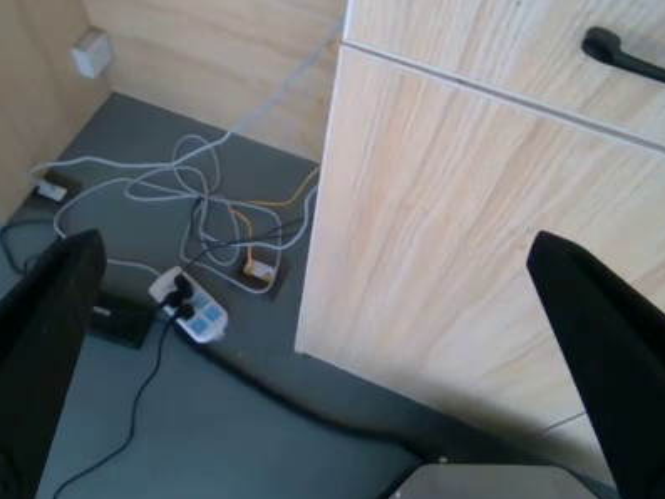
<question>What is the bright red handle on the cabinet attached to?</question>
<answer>The handle is black, not red; it's on the upper front panel.</answer>
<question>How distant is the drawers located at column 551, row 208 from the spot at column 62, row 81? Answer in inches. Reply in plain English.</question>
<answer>Measured in 3D, the distance from the spot at column 62, row 81 to the drawers located at column 551, row 208 is 39.2 inches.</answer>
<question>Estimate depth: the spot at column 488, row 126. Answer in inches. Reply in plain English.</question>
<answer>In camera coordinates, the spot at column 488, row 126 has a depth of 17.7 inches.</answer>
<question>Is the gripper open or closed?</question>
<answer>It's open.</answer>
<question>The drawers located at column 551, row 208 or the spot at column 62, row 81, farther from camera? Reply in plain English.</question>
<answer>From the camera's viewpoint, the farther of the drawers located at column 551, row 208 and the spot at column 62, row 81 is the spot at column 62, row 81.</answer>
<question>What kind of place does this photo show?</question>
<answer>It shows a grey floor with tangled cables beside a light wood-grain cabinet.</answer>
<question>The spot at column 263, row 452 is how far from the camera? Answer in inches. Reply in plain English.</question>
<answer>The spot at column 263, row 452 has a depth from the camera of 37.1 inches.</answer>
